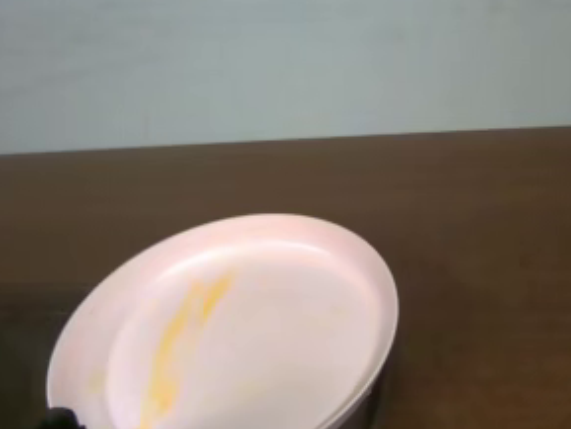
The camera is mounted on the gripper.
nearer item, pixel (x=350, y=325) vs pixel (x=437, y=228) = pixel (x=350, y=325)
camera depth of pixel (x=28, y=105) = 72 centimetres
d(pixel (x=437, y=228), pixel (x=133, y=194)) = 29 centimetres
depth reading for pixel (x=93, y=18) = 65 centimetres
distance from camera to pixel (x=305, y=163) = 60 centimetres
